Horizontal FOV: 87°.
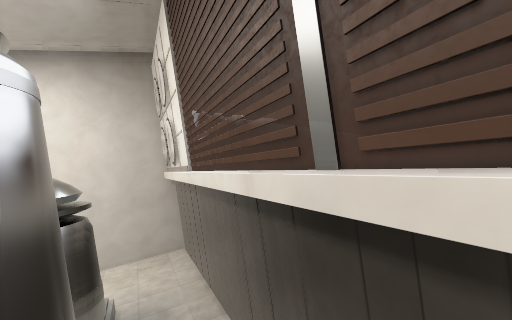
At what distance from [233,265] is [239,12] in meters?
1.68

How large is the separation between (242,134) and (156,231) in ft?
12.06

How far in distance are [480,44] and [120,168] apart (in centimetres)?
454.8

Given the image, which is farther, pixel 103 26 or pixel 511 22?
pixel 103 26

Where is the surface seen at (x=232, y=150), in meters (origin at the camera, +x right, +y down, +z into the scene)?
(-0.129, -0.052, 1.492)

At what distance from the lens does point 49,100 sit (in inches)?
153.28

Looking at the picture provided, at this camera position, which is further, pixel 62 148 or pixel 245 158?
pixel 62 148

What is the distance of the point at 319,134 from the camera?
2.544ft

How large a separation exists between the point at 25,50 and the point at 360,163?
16.186 ft

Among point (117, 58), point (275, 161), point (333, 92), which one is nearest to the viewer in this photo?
point (333, 92)

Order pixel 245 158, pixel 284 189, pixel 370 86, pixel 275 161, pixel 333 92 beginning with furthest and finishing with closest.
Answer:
pixel 245 158 > pixel 275 161 > pixel 284 189 > pixel 333 92 > pixel 370 86

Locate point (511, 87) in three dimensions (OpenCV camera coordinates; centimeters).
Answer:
(35.9, -10.2, 38.2)

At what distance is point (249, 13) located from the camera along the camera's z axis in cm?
106.3

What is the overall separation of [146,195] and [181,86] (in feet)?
8.14

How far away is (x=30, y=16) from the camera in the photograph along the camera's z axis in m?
3.07

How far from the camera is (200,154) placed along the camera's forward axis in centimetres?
216.8

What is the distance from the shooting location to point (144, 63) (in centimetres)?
443.2

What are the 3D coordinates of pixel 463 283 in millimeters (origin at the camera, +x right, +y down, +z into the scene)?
(422, 251, 552)

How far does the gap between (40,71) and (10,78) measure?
3.74 meters

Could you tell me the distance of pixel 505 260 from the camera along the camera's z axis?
48.2 cm

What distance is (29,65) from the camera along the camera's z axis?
3.81 metres

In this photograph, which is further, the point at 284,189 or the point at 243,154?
the point at 243,154

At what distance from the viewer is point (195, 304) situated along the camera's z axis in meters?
2.71
